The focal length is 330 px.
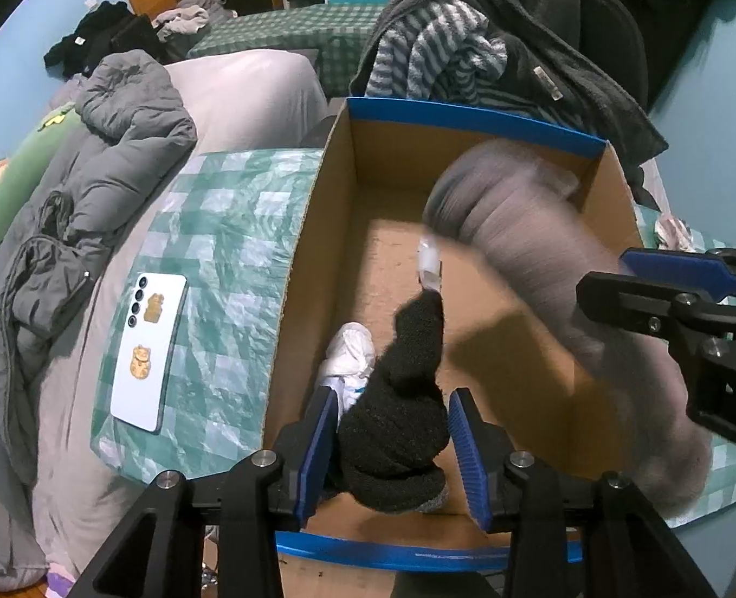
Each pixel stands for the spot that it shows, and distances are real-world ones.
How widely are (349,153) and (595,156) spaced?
0.217 metres

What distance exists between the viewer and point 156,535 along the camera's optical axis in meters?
0.046

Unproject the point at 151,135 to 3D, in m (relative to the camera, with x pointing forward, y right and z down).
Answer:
(0.621, -0.542, -0.405)

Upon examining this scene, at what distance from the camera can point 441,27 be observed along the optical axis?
0.314 metres

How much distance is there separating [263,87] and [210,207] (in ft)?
2.392

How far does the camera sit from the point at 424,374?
0.346 ft

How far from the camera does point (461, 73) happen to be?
369 millimetres

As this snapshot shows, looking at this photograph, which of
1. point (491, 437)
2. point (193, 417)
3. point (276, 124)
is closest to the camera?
point (491, 437)

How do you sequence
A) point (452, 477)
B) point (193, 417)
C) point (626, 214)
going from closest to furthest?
1. point (626, 214)
2. point (452, 477)
3. point (193, 417)

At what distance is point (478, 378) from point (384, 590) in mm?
916

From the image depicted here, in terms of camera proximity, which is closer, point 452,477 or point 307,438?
point 307,438

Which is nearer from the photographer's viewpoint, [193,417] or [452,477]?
[452,477]

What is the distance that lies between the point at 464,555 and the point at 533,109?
0.581 meters

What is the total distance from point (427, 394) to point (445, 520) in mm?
169

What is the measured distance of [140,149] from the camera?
1.946 feet

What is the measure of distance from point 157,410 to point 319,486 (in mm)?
269

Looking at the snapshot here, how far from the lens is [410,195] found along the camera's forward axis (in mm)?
320

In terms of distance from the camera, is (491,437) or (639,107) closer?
(491,437)

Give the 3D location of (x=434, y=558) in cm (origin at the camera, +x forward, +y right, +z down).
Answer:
(12.7, 3.1, 13.0)

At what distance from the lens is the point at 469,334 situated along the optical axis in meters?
0.271

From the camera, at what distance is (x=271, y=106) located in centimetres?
81.9

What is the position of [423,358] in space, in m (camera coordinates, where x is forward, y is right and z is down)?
(0.105, 0.018, 0.019)

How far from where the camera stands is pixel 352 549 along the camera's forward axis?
13.3 centimetres
